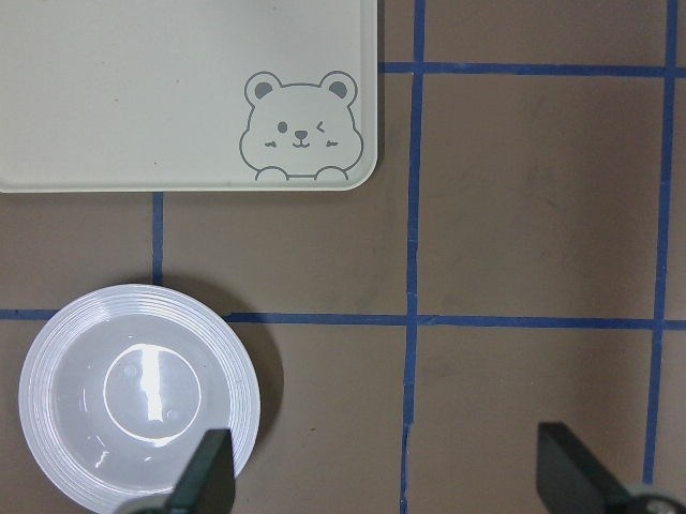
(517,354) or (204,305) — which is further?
(517,354)

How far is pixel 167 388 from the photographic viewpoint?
0.479m

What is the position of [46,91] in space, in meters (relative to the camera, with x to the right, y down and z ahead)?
(-0.281, -0.156, 0.467)

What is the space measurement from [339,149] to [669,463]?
44.3 centimetres

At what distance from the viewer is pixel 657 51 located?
462mm

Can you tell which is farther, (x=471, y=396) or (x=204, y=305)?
(x=471, y=396)

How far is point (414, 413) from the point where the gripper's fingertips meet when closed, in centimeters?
34.2

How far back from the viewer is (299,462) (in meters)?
0.488

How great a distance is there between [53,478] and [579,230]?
1.783 ft

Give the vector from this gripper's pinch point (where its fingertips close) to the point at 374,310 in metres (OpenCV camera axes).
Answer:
(0.016, -0.007, 0.319)

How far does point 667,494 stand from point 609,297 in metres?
0.206

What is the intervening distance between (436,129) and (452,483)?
343 millimetres

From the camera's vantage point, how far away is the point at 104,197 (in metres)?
0.475

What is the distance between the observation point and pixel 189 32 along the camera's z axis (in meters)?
0.463

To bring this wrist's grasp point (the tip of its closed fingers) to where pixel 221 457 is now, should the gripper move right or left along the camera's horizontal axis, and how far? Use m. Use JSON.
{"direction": "left", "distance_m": 0.045}

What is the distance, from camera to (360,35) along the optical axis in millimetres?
462

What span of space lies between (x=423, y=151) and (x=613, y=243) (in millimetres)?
200

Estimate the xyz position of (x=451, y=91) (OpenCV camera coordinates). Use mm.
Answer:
(100, -155, 466)

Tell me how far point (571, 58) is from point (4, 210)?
55.7 centimetres

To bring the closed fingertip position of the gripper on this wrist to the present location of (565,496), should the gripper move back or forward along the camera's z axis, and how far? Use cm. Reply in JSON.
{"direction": "back", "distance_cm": 3.2}

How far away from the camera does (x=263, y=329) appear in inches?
18.94

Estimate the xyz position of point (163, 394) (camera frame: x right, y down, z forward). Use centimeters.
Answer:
(-17.5, 13.3, 48.0)

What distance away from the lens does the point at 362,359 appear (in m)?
0.482

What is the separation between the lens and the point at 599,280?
0.475 meters
